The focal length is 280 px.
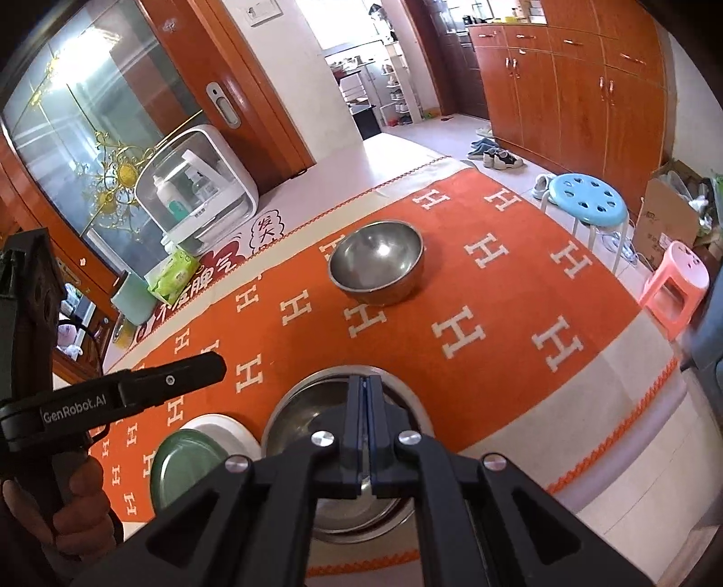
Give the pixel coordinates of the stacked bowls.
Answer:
(294, 420)

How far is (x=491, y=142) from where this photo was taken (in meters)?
1.722

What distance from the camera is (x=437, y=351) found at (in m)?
0.267

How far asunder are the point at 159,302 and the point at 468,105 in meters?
3.250

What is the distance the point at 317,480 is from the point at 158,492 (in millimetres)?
359

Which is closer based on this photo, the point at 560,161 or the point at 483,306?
the point at 483,306

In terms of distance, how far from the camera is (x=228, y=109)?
52.4 centimetres

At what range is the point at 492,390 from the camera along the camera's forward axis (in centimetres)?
22.3

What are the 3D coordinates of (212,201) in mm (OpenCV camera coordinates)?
(-354, -259, 547)

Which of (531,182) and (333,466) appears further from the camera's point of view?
(531,182)

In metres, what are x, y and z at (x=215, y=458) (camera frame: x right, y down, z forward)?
(-0.167, 0.167, 0.249)

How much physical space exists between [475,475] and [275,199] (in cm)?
72.3

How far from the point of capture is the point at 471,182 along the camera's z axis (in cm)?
40.3

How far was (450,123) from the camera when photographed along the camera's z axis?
234.8 centimetres

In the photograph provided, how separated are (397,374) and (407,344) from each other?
0.109 feet

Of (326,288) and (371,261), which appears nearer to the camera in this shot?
(371,261)

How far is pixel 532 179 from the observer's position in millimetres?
1414

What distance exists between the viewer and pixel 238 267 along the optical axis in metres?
0.510

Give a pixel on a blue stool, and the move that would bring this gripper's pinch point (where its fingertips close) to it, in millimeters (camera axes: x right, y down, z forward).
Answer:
(587, 199), offset (739, -405, 497)

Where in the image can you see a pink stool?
[677, 285]
